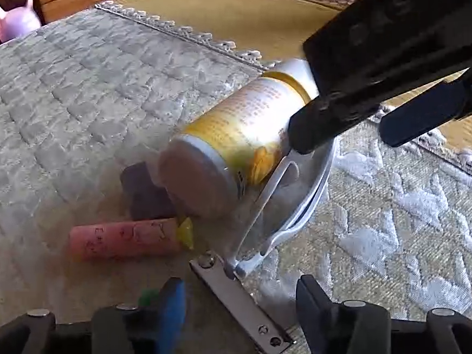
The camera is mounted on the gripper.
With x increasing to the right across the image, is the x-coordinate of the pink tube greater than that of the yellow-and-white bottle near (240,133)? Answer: no
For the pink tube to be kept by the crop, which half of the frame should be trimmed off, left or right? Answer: right
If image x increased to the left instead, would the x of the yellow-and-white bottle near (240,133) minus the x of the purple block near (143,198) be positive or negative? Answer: negative
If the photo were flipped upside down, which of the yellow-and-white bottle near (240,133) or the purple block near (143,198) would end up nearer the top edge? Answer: the purple block
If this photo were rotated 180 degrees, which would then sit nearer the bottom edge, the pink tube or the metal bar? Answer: the pink tube
